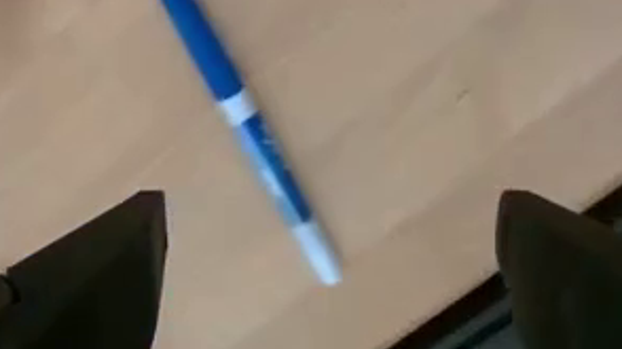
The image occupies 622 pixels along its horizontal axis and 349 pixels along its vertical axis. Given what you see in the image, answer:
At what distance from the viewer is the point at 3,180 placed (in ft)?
0.823

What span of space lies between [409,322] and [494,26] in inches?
5.10

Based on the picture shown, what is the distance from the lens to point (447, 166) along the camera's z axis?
0.894ft

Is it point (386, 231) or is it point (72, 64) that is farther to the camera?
point (386, 231)

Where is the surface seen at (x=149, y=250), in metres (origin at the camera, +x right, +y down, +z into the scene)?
(-0.022, 0.010, 0.094)

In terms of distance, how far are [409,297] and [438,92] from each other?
0.297 feet

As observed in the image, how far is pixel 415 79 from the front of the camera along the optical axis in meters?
0.255

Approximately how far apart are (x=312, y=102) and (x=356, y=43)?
2.7 cm

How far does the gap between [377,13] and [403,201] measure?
0.077 meters

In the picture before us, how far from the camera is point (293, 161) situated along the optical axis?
0.862 feet

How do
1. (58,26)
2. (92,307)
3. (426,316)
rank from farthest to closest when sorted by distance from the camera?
1. (426,316)
2. (58,26)
3. (92,307)

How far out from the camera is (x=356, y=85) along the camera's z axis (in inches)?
9.97

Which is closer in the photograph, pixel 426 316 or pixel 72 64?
pixel 72 64

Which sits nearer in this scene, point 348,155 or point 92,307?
point 92,307

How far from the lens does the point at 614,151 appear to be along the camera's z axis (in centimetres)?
28.0

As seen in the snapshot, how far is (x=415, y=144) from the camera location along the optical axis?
0.875 feet

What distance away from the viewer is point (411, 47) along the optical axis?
24.9cm

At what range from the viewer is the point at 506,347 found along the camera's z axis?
31.2cm

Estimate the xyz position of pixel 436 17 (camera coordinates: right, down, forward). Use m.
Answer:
(0.045, -0.056, 0.246)

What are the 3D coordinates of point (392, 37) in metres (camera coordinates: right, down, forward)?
(0.029, -0.050, 0.247)

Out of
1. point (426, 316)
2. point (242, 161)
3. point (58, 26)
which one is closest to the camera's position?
point (58, 26)

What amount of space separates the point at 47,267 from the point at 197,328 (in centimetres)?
22.2

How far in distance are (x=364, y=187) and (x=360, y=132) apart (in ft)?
0.076
